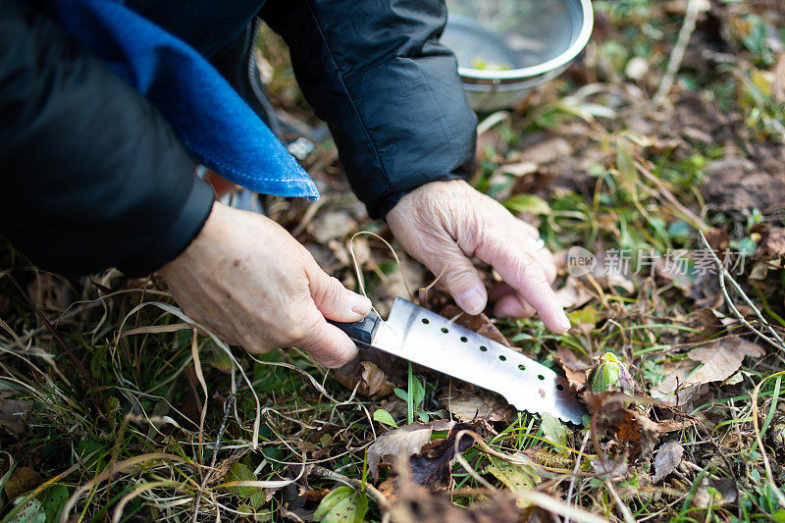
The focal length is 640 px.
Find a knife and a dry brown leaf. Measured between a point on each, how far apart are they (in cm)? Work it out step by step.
Knife: at (467, 358), depth ≈ 39.5 cm
Dry brown leaf: at (704, 371), depth ≈ 40.7 cm
Offset in the image plane ≈ 15.2 cm
Depth offset = 40.7 - 39.5 = 1.2 cm
Distance = √(offset in the image plane² + depth offset²) = √(15.2² + 1.2²) = 15.2 cm
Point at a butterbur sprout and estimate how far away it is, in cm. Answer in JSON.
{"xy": [610, 375], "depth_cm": 37.2}
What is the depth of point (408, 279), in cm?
46.6
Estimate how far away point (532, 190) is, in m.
0.545
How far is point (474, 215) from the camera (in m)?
0.413
